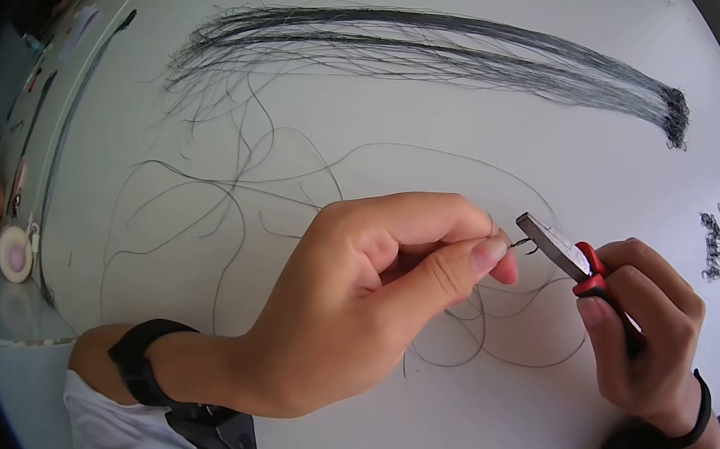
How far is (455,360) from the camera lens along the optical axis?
156mm

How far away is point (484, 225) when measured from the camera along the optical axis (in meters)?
0.101

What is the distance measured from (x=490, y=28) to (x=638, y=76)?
0.534 ft

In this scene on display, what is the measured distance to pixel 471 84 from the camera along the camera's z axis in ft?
0.593

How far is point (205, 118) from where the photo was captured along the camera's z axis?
0.204 metres

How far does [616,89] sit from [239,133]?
31.0 cm

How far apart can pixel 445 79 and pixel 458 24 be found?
2.57 inches

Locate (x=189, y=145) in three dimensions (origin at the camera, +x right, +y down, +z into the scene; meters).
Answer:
(-0.138, -0.060, 0.203)

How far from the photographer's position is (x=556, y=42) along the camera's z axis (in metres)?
0.178

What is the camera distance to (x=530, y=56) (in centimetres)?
17.8

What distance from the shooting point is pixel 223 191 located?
0.192 m

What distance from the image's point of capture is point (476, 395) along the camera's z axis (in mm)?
150

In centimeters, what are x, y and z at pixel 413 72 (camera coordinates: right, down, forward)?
(3.4, -10.7, 18.8)

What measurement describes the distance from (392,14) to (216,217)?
8.05 inches

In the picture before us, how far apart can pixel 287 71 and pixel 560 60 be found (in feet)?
0.726

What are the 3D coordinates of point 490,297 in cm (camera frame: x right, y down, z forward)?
(7.5, 4.4, 15.8)

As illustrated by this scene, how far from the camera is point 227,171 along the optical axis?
19.4 cm

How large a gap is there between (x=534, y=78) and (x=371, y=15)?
0.140 m
